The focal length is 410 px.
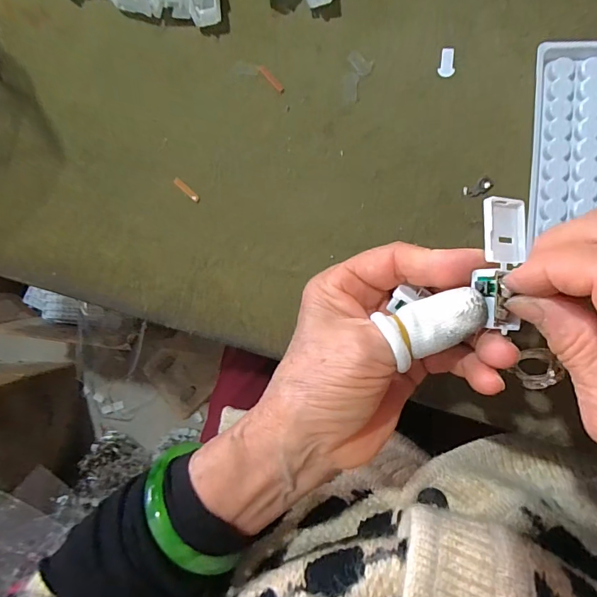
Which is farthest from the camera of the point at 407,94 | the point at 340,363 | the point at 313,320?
the point at 407,94

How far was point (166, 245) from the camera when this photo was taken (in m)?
0.27

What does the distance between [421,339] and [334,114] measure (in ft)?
0.52

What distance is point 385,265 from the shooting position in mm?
193

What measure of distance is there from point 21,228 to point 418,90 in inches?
11.08

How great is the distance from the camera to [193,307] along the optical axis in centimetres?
26.7

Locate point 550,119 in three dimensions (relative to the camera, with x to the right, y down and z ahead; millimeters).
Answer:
(145, -102, 236)

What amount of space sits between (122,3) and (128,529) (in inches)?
13.03

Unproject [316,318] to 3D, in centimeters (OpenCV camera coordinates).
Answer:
(0.8, 1.0, 19.3)

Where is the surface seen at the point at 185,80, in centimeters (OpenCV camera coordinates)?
(-7.5, -14.4, 27.3)

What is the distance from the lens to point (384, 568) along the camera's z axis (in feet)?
0.62

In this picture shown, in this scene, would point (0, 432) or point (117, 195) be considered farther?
point (0, 432)

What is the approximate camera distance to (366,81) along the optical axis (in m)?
0.26

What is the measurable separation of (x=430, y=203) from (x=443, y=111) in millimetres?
56

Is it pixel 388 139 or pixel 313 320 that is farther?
pixel 388 139

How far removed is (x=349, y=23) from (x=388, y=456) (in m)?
0.28

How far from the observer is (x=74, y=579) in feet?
0.76

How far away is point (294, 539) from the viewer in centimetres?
26.2

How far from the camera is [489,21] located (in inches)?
9.66

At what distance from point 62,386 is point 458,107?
3.410 ft

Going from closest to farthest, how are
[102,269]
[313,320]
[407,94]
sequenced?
[313,320]
[407,94]
[102,269]

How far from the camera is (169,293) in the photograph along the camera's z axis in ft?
0.89

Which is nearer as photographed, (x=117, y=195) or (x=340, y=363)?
(x=340, y=363)
